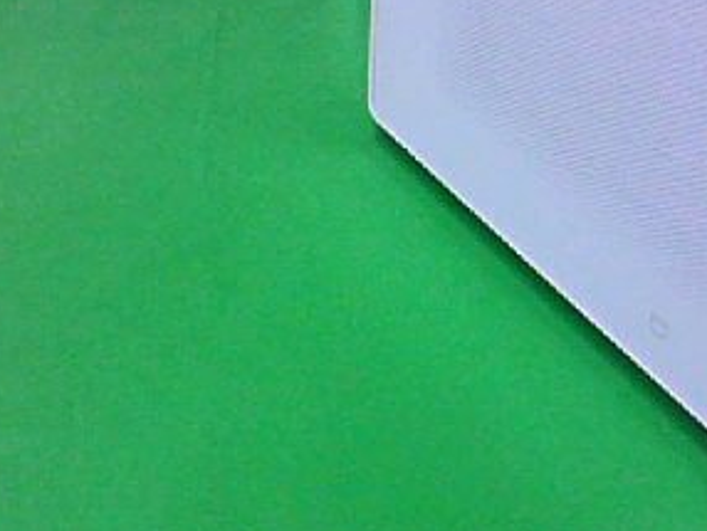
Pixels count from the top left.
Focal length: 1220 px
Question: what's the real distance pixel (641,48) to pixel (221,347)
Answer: About 187 millimetres.

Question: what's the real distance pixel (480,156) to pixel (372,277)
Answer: About 62 millimetres.

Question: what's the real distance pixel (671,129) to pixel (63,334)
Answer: About 233 millimetres.

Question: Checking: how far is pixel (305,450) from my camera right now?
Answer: About 418 millimetres.

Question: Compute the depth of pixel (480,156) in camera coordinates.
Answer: About 463 millimetres.

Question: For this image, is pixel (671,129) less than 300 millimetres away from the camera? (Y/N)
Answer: N.

